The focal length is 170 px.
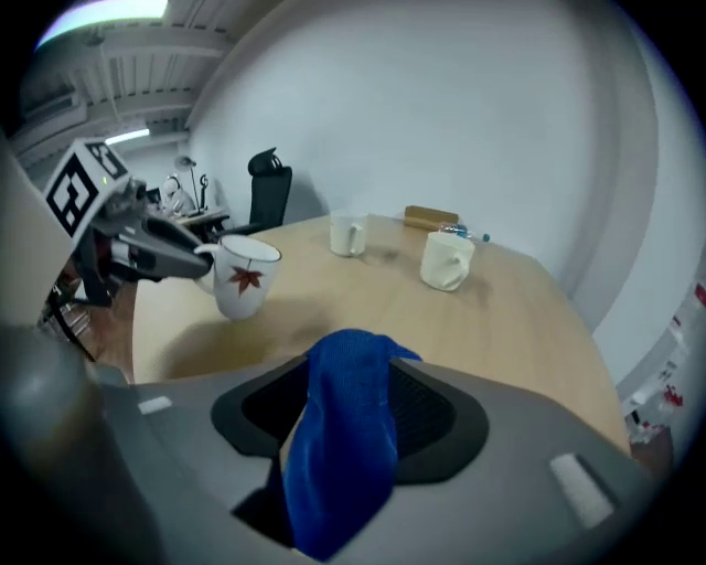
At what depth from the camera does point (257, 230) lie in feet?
2.476

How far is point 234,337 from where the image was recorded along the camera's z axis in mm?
177

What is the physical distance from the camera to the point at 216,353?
15.3 cm

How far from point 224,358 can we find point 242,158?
6.657ft

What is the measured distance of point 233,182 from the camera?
1.579 m

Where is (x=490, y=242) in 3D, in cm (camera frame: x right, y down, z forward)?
(62.9, -16.5, 61.4)

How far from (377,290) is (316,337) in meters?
0.132

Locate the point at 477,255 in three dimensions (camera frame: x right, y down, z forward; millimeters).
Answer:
(405, -75, 457)

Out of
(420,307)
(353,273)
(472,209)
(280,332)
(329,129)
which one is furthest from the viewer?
(329,129)

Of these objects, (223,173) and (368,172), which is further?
(223,173)

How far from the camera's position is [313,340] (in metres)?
0.184

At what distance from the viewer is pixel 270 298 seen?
0.246 m

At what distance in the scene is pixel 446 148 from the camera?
0.553m

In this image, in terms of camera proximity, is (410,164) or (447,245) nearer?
(447,245)

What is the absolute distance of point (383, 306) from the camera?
0.796 feet

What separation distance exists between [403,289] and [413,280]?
0.041 meters

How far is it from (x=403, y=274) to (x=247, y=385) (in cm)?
31.6

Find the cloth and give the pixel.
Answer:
(348,420)
